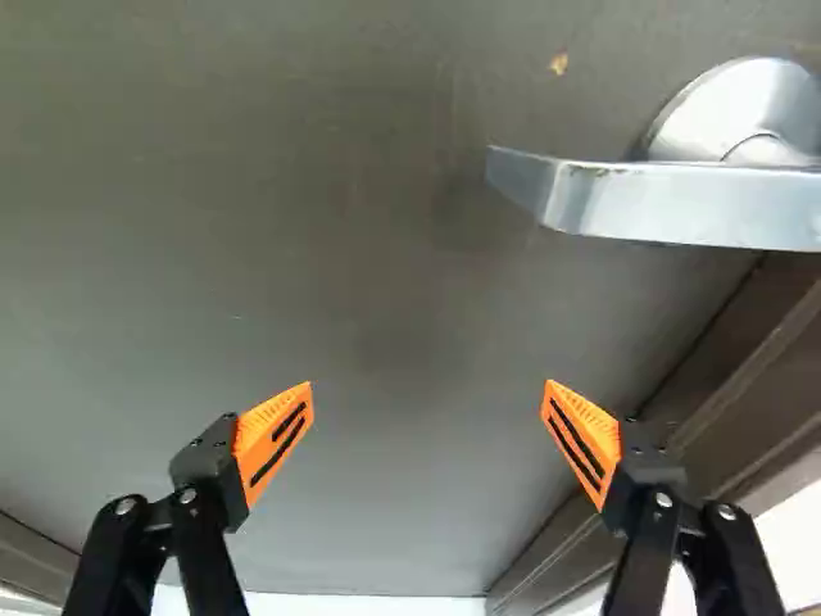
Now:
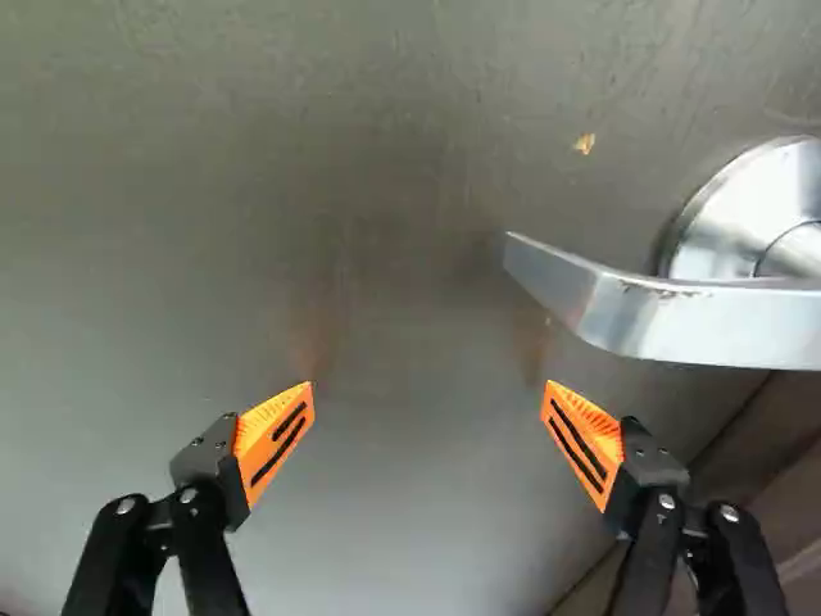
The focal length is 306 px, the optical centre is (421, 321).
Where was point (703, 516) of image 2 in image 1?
on the gripper
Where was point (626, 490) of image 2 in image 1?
on the gripper
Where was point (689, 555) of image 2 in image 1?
on the gripper
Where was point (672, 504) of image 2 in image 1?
on the gripper
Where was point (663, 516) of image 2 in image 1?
on the gripper
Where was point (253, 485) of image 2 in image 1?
on the gripper
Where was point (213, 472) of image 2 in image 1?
on the gripper
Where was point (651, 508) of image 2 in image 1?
on the gripper
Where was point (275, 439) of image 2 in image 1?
on the gripper
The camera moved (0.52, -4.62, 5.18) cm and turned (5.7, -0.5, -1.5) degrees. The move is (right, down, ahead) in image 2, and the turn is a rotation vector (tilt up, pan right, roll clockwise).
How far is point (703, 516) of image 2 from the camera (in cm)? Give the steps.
Same point in image 1: it moves with the camera, so can't triangulate
Depth by eye ≈ 10.1 cm
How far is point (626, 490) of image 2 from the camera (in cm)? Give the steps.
Same point in image 1: it moves with the camera, so can't triangulate
Depth by eye ≈ 11.1 cm
